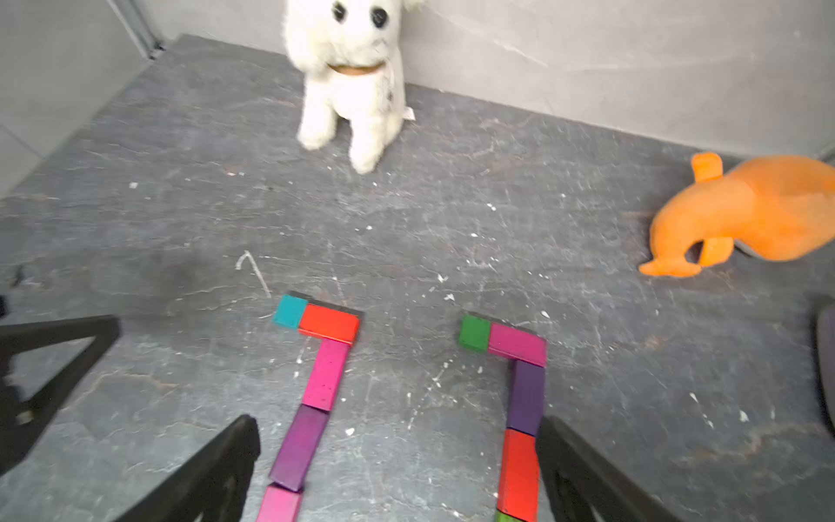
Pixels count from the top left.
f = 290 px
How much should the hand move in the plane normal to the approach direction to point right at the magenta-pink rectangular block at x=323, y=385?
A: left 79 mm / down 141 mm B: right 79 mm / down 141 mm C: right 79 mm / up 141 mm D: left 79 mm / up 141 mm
A: left 79 mm / down 141 mm
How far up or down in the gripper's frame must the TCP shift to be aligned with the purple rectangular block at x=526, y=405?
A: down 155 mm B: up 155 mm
A: down 155 mm
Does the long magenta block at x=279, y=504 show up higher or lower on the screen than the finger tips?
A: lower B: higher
A: lower
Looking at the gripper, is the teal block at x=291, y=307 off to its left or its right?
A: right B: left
B: left
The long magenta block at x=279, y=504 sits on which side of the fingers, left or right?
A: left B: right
A: left
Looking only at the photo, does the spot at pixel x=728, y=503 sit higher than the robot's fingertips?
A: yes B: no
B: no
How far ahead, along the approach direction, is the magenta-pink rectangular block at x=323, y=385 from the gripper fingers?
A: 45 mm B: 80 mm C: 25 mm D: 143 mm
D: 143 mm
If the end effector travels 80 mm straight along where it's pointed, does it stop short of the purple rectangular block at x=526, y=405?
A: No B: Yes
B: Yes
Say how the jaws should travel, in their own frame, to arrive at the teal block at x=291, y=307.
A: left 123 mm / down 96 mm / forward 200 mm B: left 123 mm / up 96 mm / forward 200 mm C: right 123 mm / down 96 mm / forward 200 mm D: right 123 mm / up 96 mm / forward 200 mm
A: left 123 mm / down 96 mm / forward 200 mm
